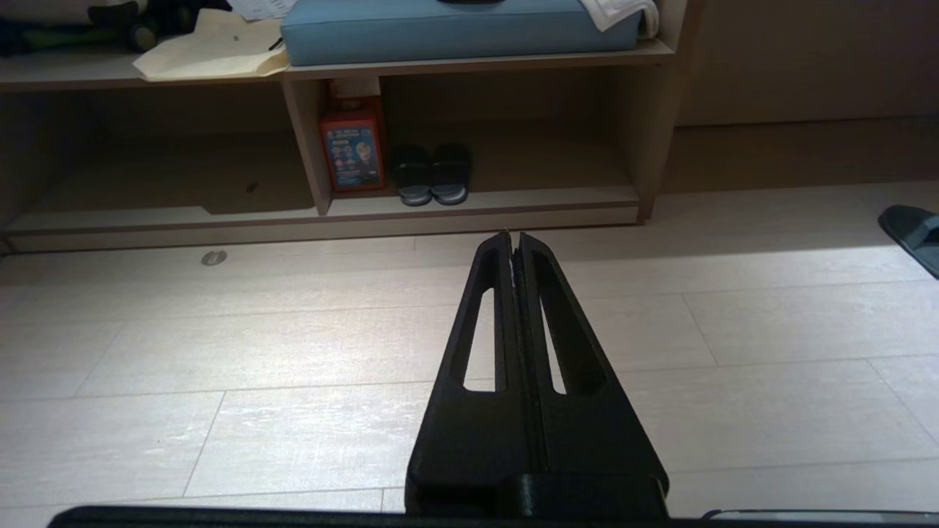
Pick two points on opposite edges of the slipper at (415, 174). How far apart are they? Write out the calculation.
Real size: about 10.2 cm
Edge pixels: (391, 176), (430, 174)
Size in pixels = sqrt((430 - 391)^2 + (176 - 174)^2) = 39 px
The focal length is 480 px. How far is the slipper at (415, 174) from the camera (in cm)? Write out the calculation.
Distance = focal length * real size / size in pixels = 480 * 10.2 / 39 = 125.5 cm
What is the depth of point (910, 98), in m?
1.583
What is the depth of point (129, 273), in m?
1.143
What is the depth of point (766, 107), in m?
1.589
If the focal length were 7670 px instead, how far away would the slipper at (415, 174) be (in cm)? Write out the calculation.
Distance = focal length * real size / size in pixels = 7670 * 10.2 / 39 = 2006.0 cm
